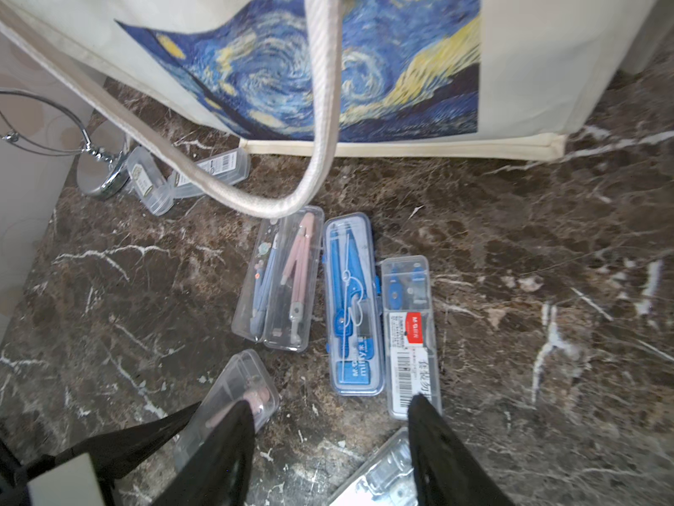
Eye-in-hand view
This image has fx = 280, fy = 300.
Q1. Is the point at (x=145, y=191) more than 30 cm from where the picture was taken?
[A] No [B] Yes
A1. [B]

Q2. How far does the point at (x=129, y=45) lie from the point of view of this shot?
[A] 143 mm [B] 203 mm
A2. [B]

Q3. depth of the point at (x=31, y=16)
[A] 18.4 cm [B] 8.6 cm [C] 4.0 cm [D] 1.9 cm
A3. [A]

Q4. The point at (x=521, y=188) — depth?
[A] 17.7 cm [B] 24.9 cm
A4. [B]

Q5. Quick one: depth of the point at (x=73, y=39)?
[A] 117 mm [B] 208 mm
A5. [B]

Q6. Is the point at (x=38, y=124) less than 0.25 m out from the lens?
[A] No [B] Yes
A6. [A]

